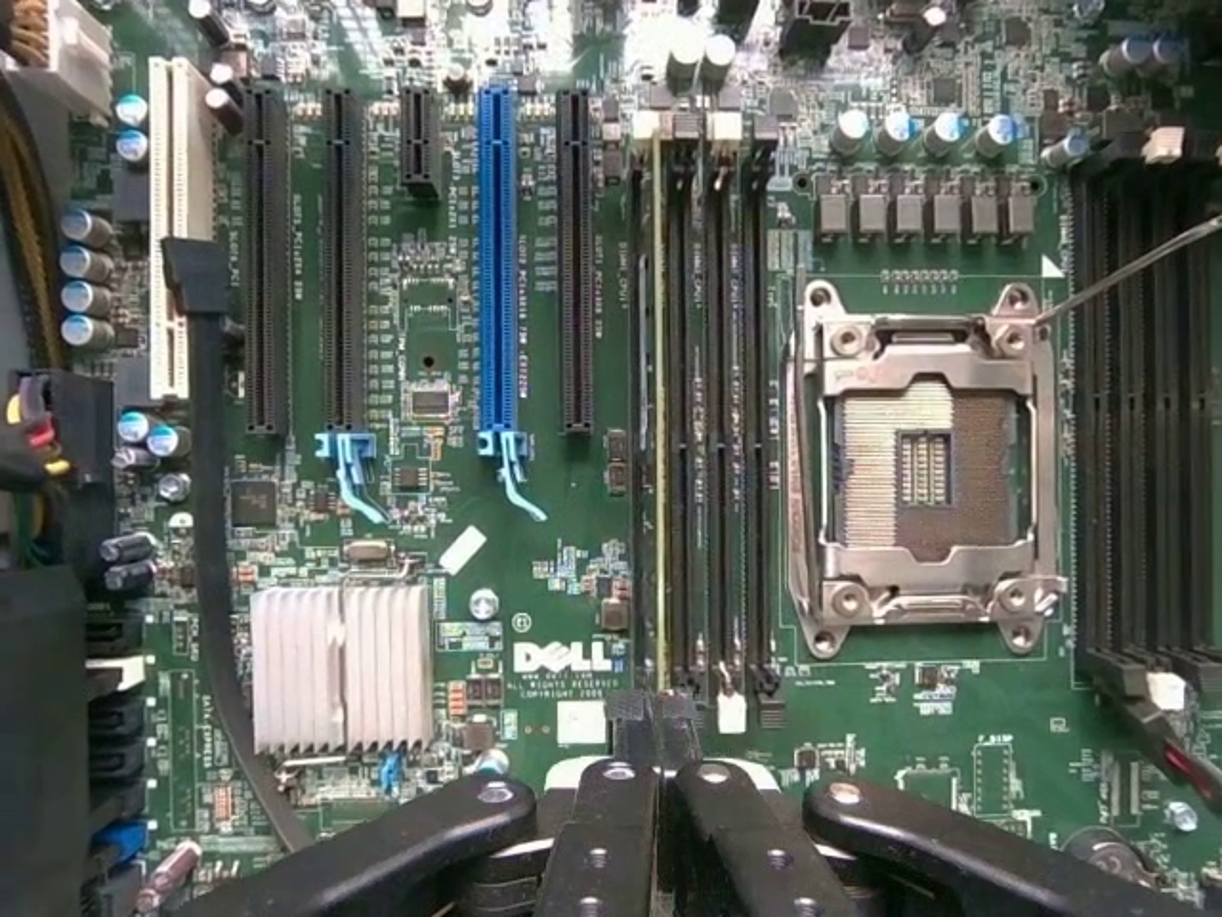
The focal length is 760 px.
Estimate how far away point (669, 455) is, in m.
0.204
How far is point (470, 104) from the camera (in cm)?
20.4
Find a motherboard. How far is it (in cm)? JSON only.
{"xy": [655, 363], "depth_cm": 19.4}
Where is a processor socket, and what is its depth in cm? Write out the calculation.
Location: (919, 415)
Edge pixels: (918, 317), (927, 622)
Size in pixels = √((927 - 918)² + (622 - 317)²) = 305 px
Physical size ≈ 8.3 cm
Distance from the camera = focal length × physical size / size in pixels = 760 × 8.3 / 305 = 20.7 cm
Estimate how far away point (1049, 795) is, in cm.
21.0
